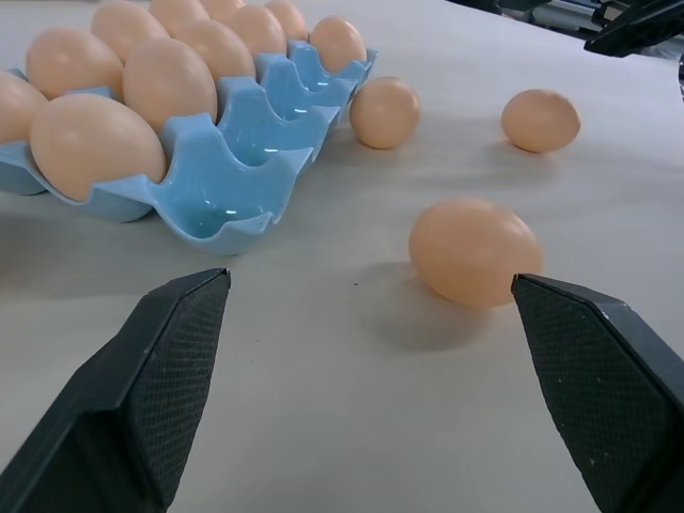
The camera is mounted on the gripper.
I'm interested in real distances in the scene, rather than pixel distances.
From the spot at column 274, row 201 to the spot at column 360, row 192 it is 59 mm.
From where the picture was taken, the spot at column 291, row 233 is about 178 mm away.
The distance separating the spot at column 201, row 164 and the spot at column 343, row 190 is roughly 73 mm.
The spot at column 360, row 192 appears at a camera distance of 211 mm.
